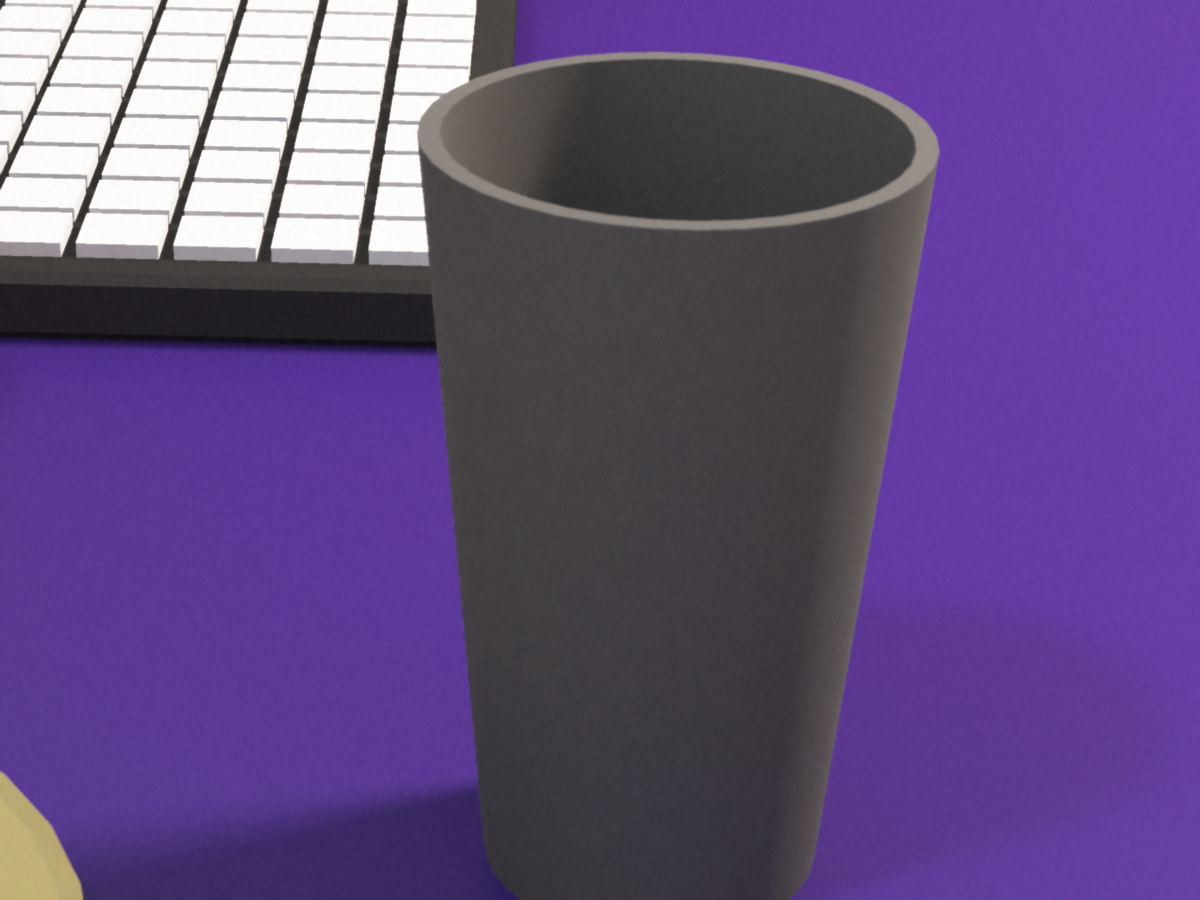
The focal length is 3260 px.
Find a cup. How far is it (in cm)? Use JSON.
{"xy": [665, 449], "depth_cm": 41.3}
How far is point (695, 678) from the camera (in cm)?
43.1
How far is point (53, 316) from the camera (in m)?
0.632
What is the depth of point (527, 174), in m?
0.454
